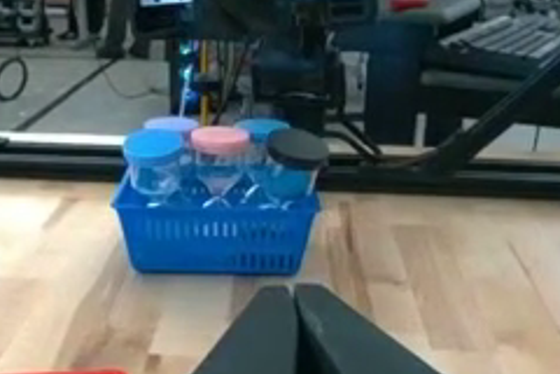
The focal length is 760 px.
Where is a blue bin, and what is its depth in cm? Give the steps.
Pixel: (187, 241)
Edge pixels: (123, 225), (306, 239)
Span in the image = √((306 - 123)² + (239 - 225)²) = 184 px
Real span ≈ 13.5 cm
Distance = focal length · real span / span in the image = 760 · 13.5 / 184 = 55.8 cm
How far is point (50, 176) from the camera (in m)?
0.778
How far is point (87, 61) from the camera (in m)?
5.089
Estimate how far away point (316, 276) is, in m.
0.570
